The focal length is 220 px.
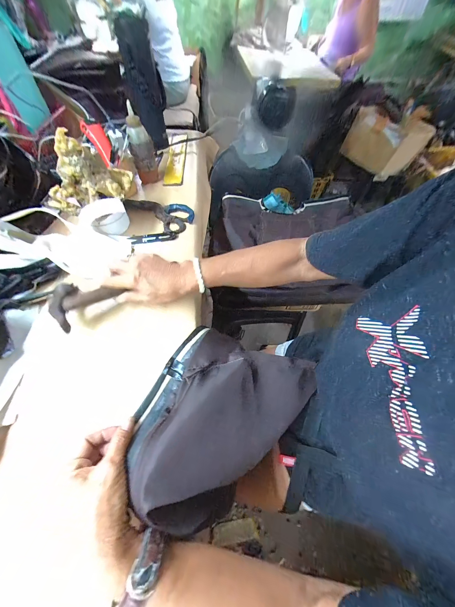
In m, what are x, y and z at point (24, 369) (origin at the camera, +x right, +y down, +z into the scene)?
(-0.280, 0.091, 0.305)

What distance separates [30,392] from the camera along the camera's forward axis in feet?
0.99

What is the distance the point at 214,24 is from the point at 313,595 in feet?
8.45

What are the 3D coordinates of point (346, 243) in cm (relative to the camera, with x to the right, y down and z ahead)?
(14.2, -7.2, 26.5)

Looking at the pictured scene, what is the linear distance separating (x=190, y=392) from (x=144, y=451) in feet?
0.24

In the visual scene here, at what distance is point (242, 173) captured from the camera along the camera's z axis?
785 mm

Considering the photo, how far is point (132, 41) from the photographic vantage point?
0.45 meters

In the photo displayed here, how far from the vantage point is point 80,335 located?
346mm

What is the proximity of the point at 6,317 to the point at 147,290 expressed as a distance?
0.22 meters

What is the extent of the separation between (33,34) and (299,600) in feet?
10.06

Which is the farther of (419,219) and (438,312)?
(419,219)

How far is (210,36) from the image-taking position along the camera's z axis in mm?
1635

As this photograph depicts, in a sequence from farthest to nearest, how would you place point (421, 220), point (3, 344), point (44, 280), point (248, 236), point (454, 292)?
point (248, 236) > point (44, 280) > point (3, 344) > point (421, 220) > point (454, 292)

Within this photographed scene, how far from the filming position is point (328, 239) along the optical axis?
0.933 ft

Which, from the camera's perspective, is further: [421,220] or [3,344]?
[3,344]

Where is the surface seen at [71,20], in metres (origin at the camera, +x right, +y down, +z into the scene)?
(-1.137, -2.058, 1.609)

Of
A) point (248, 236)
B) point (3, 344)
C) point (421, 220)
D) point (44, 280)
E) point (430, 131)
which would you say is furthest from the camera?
point (430, 131)

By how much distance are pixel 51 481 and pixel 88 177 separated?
44.8 cm

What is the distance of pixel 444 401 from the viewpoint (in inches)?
6.02

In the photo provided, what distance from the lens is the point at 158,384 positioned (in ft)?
0.97

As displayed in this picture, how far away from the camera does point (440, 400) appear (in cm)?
15.6

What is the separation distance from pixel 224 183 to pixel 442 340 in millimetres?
829

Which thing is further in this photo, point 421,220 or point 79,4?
point 79,4
